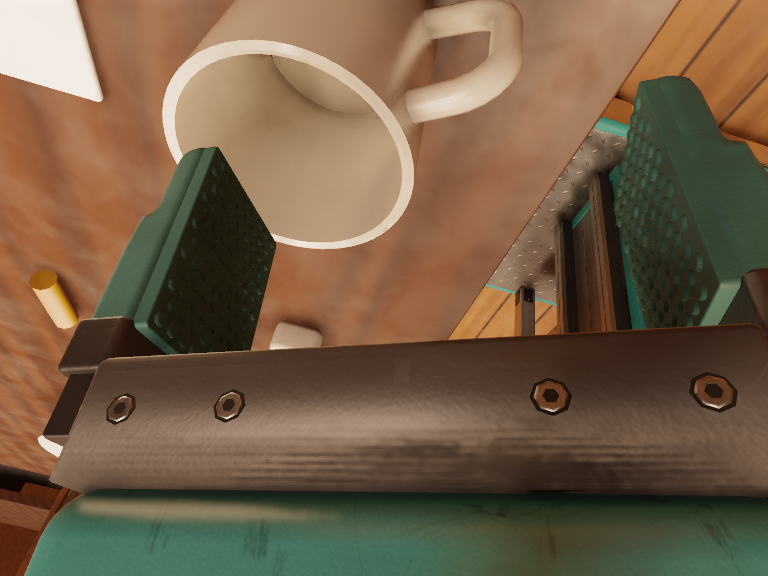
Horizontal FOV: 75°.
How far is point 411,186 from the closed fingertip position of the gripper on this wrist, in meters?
0.046

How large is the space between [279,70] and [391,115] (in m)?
0.119

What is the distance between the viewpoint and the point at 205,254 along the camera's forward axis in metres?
0.113

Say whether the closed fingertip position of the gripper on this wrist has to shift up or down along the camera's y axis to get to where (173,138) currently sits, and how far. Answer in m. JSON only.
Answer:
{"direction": "up", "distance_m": 0.024}

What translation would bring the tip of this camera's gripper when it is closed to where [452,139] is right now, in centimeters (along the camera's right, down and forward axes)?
(2.6, -5.1, 13.8)

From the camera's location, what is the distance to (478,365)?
2.59 inches

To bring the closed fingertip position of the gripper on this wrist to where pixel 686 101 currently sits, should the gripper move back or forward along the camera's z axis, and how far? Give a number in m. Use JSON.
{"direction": "back", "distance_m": 0.033}

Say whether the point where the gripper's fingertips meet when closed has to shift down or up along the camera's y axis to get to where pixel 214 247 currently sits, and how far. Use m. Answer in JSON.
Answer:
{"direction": "down", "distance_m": 0.019}

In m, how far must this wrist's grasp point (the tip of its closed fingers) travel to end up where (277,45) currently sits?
0.057

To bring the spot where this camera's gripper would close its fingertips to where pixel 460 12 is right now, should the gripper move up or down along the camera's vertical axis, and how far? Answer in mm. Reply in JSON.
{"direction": "up", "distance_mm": 75}

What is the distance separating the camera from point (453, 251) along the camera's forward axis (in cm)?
33.6

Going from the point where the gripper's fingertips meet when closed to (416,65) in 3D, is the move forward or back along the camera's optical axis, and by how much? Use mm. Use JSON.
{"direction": "forward", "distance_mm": 50}

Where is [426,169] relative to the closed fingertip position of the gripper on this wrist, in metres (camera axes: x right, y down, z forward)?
(0.014, -0.039, 0.157)

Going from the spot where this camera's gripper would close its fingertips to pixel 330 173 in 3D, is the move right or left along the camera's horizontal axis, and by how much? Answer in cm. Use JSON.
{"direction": "left", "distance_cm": 3.4}

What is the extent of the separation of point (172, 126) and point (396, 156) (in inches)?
3.44

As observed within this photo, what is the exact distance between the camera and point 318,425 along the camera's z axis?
6.6 centimetres

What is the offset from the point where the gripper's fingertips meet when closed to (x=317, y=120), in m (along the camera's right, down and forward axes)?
(-0.043, -0.055, 0.122)

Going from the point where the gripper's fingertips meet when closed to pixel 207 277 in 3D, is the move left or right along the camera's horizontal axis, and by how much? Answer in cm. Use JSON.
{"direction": "left", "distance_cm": 5.0}

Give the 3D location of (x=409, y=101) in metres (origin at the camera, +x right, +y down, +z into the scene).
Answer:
(0.008, -0.060, 0.162)

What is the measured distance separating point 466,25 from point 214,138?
0.106 metres
